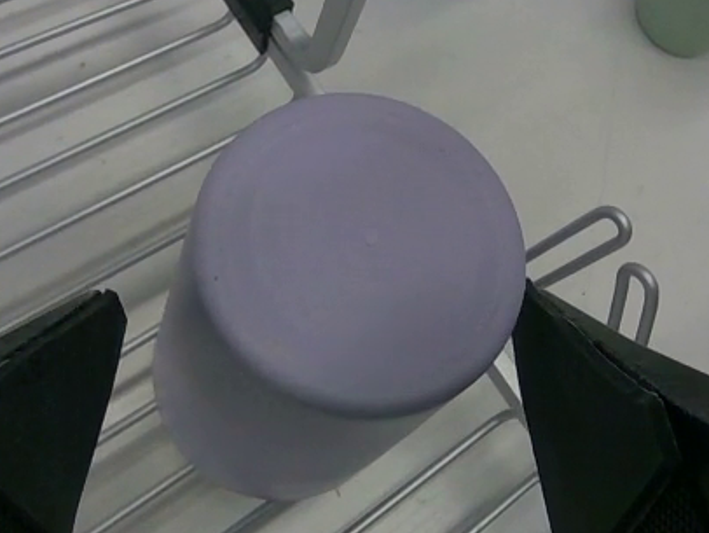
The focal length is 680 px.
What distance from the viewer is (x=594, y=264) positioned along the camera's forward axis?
0.330 meters

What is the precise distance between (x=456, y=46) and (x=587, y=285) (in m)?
0.138

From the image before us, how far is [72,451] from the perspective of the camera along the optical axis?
125 mm

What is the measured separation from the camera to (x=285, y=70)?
0.810 ft

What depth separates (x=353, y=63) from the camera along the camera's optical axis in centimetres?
33.2

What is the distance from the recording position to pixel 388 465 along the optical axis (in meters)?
0.282

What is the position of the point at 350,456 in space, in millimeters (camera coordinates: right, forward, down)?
(-1, 145, 40)

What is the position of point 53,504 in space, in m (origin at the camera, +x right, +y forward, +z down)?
(-0.051, 0.117, 0.040)

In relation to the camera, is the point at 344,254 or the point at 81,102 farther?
the point at 81,102

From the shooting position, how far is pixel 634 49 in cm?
37.7

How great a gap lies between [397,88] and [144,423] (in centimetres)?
19.3

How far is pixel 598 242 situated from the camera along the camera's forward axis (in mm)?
334

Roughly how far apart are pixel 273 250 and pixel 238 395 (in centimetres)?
2.9

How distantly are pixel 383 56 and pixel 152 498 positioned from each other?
22.7 centimetres

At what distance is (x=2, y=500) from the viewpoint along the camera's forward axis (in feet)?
0.327

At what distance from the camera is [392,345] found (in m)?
0.114

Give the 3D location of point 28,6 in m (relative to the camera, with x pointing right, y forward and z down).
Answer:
(-0.150, 0.303, -0.120)

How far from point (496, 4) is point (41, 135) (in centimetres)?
24.2

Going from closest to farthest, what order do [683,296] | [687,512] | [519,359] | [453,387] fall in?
[687,512] < [453,387] < [519,359] < [683,296]

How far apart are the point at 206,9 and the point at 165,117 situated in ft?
0.206

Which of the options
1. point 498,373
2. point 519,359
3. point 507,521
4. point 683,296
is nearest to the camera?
point 519,359
